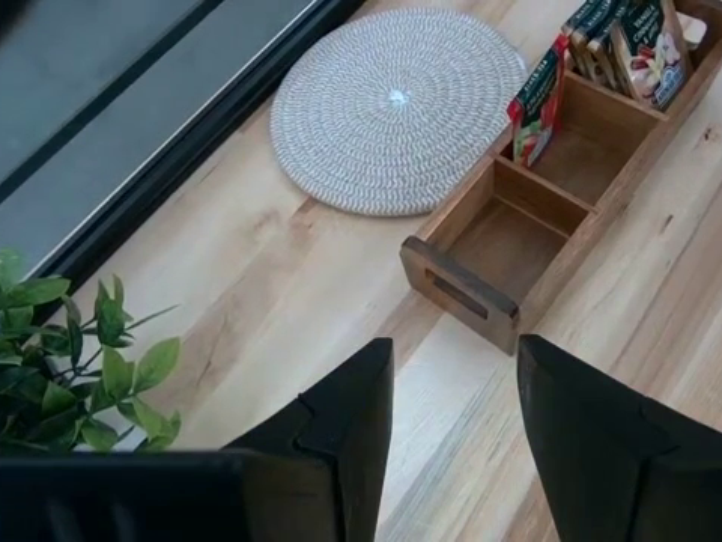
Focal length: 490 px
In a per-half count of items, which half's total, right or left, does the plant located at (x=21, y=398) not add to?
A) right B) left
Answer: A
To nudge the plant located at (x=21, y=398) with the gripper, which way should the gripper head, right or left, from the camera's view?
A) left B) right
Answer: A
